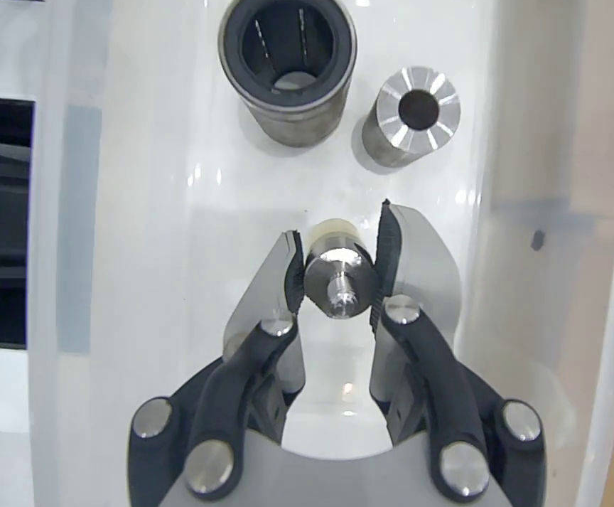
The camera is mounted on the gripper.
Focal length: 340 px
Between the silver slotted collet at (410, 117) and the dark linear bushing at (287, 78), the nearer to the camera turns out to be the silver slotted collet.
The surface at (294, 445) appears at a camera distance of 22 cm.
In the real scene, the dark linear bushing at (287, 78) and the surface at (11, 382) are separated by 53 cm, point to point.
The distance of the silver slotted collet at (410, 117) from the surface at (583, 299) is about 10 cm.
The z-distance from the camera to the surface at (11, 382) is 47 cm.
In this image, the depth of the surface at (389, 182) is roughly 20 cm.
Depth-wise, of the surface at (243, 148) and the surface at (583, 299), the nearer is the surface at (583, 299).
